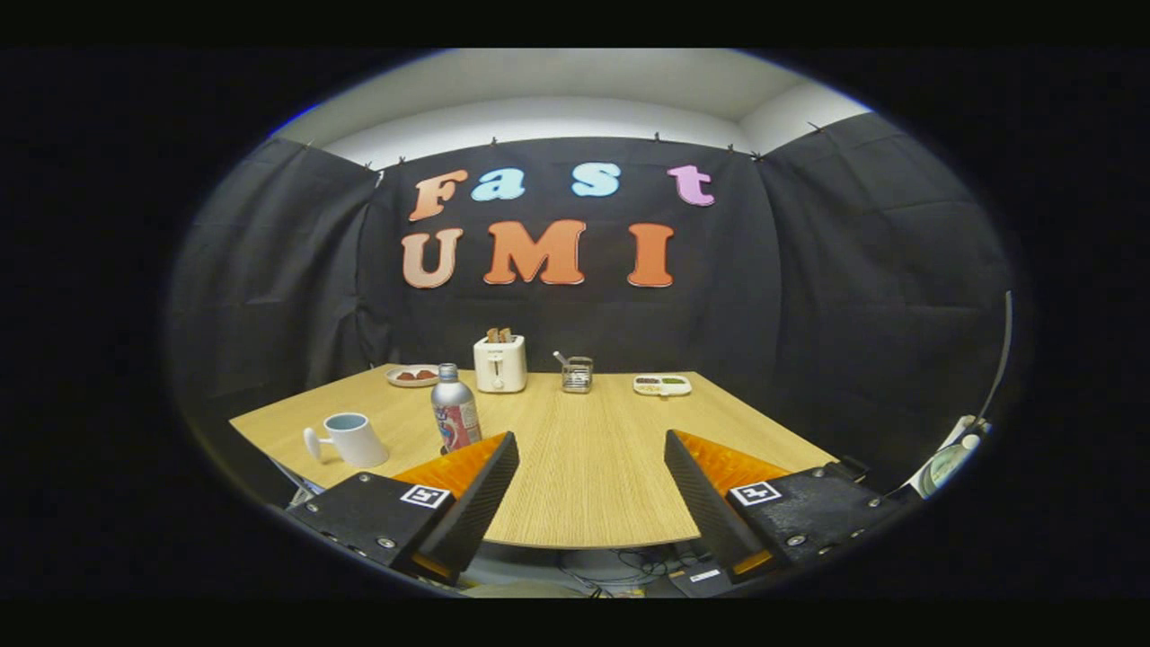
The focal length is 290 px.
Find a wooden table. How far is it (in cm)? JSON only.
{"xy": [593, 467], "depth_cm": 41.4}
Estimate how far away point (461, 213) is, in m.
0.93
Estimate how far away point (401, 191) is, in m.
0.92
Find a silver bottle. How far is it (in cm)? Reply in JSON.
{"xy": [454, 410], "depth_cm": 34.5}
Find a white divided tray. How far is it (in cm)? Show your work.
Position in the image: (663, 384)
Endpoints: (632, 384), (691, 386)
Apparent size = sqrt((691 - 632)^2 + (386 - 384)^2) = 59 px
Physical size: about 16.7 cm
Distance from the camera = focal length * physical size / apparent size = 290 * 16.7 / 59 = 82.1 cm
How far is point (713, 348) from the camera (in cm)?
96.4
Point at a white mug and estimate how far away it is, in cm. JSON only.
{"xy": [353, 438], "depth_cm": 27.8}
